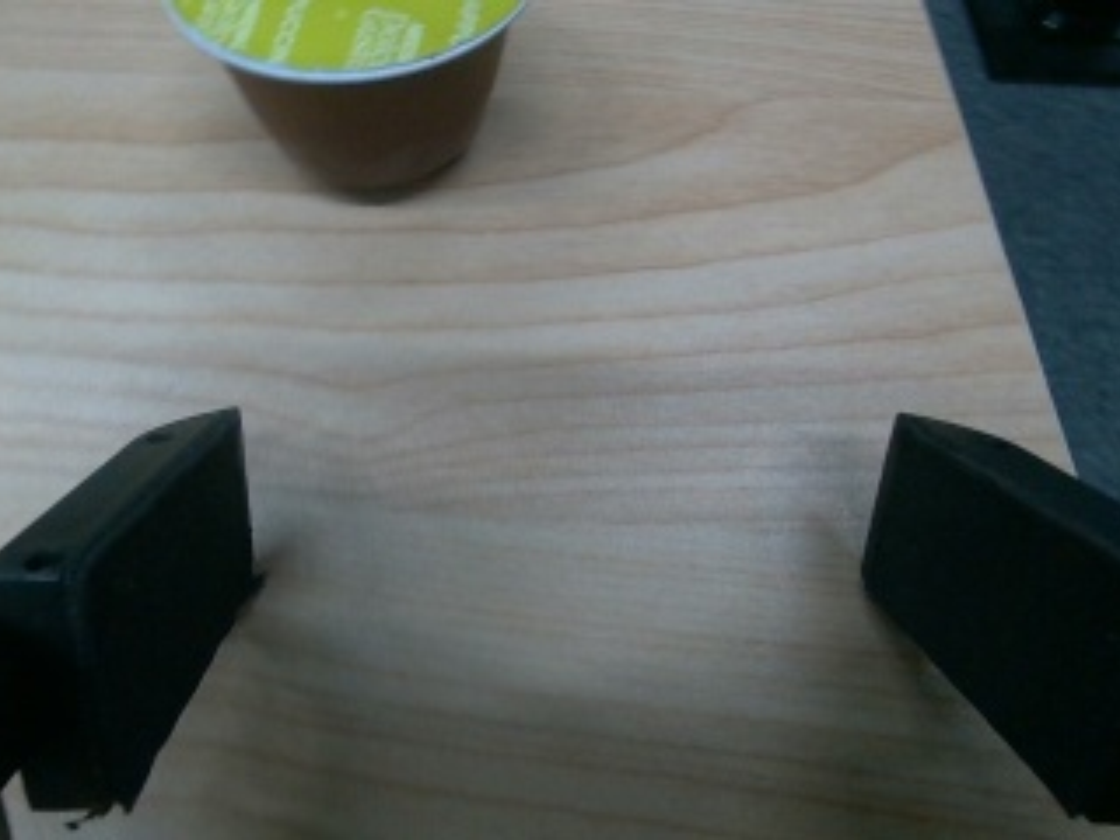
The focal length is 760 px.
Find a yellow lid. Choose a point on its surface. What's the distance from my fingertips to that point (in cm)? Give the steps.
Where the fingertips would meet: pixel (541, 463), depth ~ 11.2 cm
Yellow lid: pixel (316, 40), depth ~ 9.7 cm
Ahead = object depth - fingertip depth = 9.7 - 11.2 = -1.5 cm
Right of the fingertips ~ -3.0 cm
Down from the fingertips ~ -5.5 cm
Total distance = sqrt(ahead**2 + right**2 + down**2) = sqrt((-1.5)**2 + (-3.0)**2 + (-5.5)**2) = 6.4 cm
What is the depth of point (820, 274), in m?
0.123
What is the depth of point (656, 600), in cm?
9.9
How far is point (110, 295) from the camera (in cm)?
12.2
